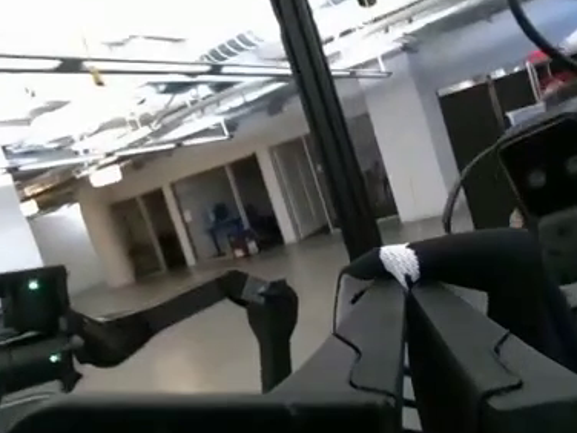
So how far away from us is point <570, 208> in this picture? 219 mm
Estimate the distance from the camera to point <379, 380>. 61 mm
If I drew a straight line from point <379, 380> to point <456, 303>, how long would it be? 29 mm
From this vantage point, how far off is point <456, 303>? 83 mm
What distance separates point <462, 123> from point <517, 161>? 4368 mm
